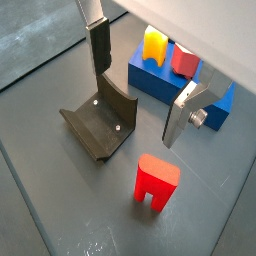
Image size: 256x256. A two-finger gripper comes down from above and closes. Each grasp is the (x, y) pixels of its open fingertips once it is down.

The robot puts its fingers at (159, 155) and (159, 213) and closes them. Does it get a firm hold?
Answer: Yes

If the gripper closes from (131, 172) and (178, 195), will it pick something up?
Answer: Yes

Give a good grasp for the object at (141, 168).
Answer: [[141, 149], [174, 217]]

